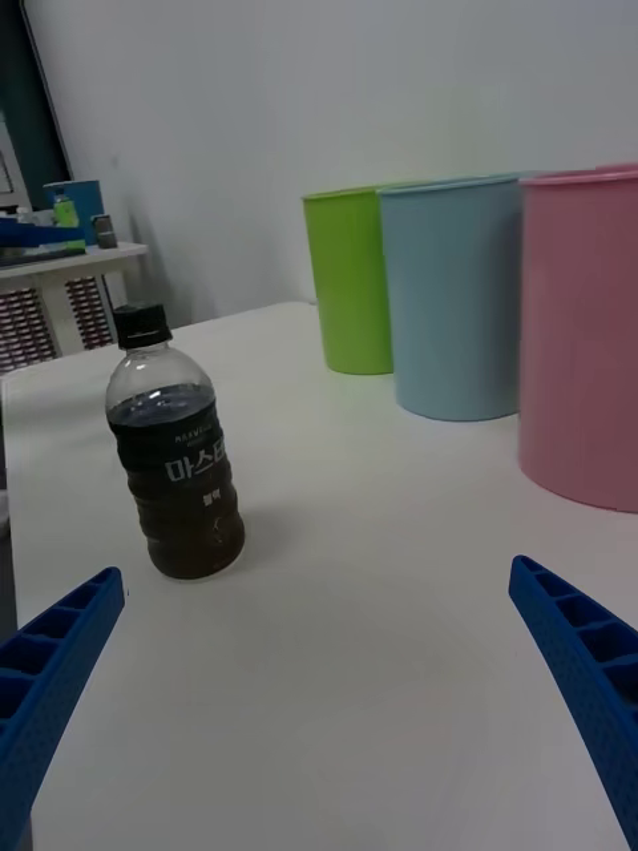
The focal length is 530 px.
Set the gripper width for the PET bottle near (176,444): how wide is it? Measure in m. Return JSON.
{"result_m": 0.066}

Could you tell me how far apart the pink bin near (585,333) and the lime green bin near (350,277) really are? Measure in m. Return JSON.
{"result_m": 0.344}

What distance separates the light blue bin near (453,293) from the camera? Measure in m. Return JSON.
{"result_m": 0.471}

